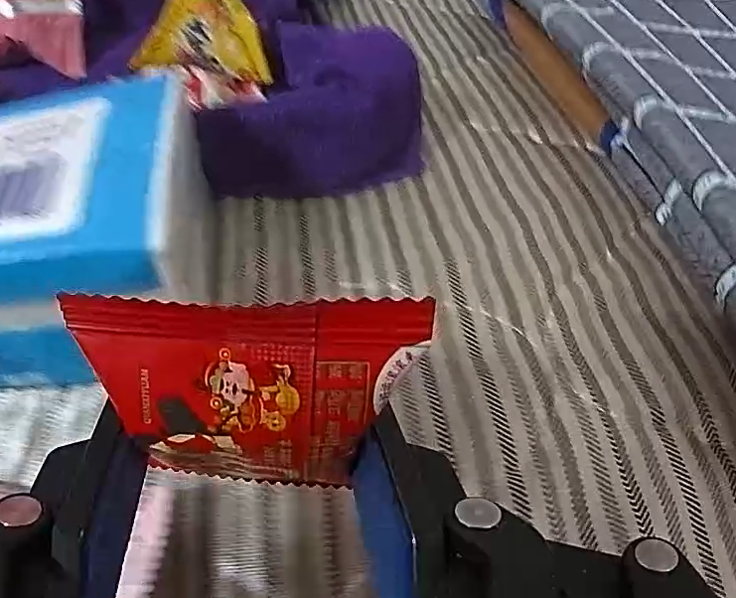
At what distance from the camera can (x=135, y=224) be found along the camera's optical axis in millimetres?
140

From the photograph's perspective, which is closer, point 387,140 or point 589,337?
point 589,337

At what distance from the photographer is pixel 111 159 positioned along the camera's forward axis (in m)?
0.155

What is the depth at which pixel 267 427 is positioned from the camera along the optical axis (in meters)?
0.097

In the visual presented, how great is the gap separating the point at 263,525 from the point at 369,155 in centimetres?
14.0

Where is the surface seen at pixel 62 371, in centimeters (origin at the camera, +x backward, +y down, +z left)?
(-16.6, 2.3, 9.0)

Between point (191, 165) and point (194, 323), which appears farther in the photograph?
point (191, 165)

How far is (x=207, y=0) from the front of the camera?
25.9cm

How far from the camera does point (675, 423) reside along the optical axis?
0.530 feet

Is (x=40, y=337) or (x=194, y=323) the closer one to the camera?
(x=194, y=323)

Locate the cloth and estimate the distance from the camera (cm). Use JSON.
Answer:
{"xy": [317, 121], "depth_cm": 21.3}

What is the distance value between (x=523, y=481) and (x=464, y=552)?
82 mm

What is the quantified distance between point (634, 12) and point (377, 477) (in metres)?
0.289

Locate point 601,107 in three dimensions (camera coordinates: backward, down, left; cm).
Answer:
(-24.8, -8.0, -10.6)

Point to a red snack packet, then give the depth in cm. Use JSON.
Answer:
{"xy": [252, 389], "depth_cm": 9.3}

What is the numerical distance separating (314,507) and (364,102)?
140 mm

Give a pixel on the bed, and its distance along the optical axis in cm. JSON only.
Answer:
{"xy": [535, 360], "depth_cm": 18.0}

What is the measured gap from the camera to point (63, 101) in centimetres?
17.9

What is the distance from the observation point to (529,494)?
152 mm

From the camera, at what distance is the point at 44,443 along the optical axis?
0.521 feet
